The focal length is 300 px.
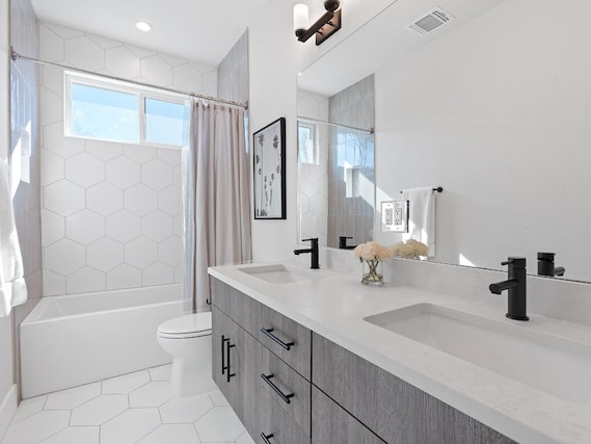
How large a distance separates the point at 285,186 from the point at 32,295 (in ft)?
6.68

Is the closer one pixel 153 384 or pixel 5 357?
pixel 5 357

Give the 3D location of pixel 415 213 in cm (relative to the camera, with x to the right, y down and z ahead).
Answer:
(48, -3, 120)

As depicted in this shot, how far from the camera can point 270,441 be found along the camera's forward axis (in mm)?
1107

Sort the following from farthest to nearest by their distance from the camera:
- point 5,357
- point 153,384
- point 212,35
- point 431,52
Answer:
point 212,35 > point 153,384 > point 5,357 > point 431,52

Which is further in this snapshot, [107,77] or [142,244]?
[142,244]

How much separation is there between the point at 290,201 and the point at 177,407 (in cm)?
143

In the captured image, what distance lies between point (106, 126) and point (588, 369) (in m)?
3.43

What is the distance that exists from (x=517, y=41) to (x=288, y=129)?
1336 millimetres

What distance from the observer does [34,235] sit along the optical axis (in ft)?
7.58

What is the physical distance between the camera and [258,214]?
237 cm

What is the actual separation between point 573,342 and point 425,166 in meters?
0.71

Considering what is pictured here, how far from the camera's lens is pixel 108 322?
2127 millimetres

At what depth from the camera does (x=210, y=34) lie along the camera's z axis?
2608 millimetres

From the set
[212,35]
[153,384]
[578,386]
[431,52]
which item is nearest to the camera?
[578,386]

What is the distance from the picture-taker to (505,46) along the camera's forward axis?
91 cm

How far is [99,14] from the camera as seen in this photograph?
2.35m

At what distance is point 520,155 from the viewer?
0.87 m

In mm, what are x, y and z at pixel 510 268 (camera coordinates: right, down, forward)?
(594, 129, 826)

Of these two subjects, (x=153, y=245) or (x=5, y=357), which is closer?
(x=5, y=357)

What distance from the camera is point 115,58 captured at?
2.73 metres

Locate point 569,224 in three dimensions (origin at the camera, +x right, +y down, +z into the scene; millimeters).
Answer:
(722, 6, 787)

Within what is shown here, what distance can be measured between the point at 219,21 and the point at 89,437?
2.88 m
